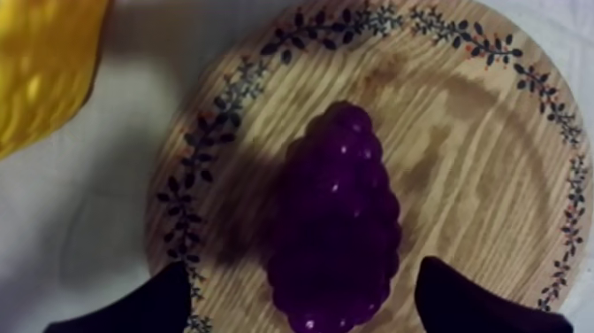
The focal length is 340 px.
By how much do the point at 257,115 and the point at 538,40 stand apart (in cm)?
20.9

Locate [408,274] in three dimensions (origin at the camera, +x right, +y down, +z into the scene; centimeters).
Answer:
(7.5, 6.9, 21.2)

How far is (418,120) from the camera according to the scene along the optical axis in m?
0.19

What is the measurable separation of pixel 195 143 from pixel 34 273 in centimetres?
19.6

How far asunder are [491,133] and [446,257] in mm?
87

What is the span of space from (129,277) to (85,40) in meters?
0.16

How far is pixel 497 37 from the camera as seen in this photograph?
179 mm

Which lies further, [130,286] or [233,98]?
[130,286]

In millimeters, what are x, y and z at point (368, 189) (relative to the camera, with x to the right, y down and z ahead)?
(36, 10, 170)

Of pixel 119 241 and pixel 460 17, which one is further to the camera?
pixel 119 241

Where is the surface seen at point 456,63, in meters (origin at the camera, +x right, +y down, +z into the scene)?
(0.097, -0.064, 0.185)

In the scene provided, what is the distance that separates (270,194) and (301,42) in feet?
0.29

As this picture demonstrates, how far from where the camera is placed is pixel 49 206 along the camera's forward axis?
0.21 metres

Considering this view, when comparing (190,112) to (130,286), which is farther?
(130,286)

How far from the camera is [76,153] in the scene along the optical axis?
198mm

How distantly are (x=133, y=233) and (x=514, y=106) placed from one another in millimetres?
267

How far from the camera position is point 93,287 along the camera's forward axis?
0.22 m

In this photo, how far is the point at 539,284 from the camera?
20.7 cm

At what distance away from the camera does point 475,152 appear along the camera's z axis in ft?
0.64

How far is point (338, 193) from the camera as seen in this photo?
167mm

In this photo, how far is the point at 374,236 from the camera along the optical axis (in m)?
0.17
